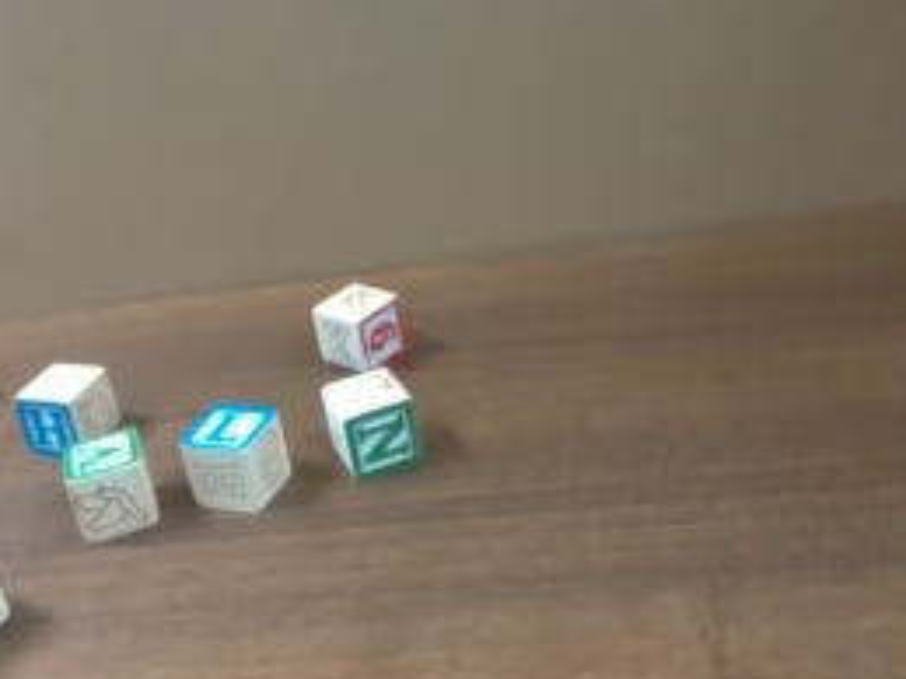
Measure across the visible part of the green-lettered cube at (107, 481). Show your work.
Real span ≈ 3.8 cm
Opposite edges: (96, 439), (122, 534)
Span in pixels = √((122 − 96)² + (534 − 439)²) = 98 px
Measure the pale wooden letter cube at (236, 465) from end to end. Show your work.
Real span ≈ 4.1 cm
Opposite edges: (236, 404), (236, 509)
Span in pixels = 509 − 404 = 105 px
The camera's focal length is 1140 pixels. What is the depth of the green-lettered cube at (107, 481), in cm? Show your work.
Depth = focal length × real span ÷ span in pixels = 1140 × 3.8 ÷ 98 = 44.2 cm
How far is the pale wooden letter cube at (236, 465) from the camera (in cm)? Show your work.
Depth = focal length × real span ÷ span in pixels = 1140 × 4.1 ÷ 105 = 44.5 cm
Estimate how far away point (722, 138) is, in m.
0.610
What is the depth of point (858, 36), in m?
0.585
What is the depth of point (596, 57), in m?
0.591
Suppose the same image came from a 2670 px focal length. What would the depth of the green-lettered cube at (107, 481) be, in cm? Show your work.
Depth = focal length × real span ÷ span in pixels = 2670 × 3.8 ÷ 98 = 103.5 cm
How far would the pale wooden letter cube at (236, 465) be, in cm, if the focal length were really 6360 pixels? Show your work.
Depth = focal length × real span ÷ span in pixels = 6360 × 4.1 ÷ 105 = 248.3 cm
